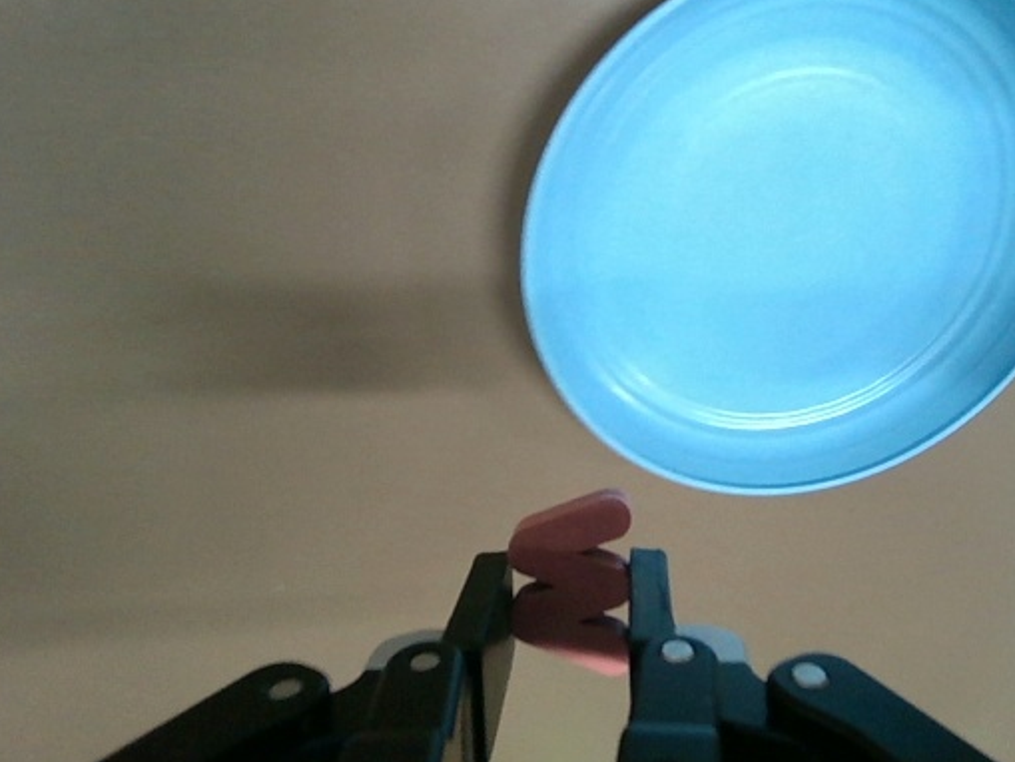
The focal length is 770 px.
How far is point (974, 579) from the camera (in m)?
0.377
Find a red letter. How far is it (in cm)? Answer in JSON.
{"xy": [571, 569], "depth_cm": 15.1}
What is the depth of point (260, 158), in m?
0.240
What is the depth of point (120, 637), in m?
0.318
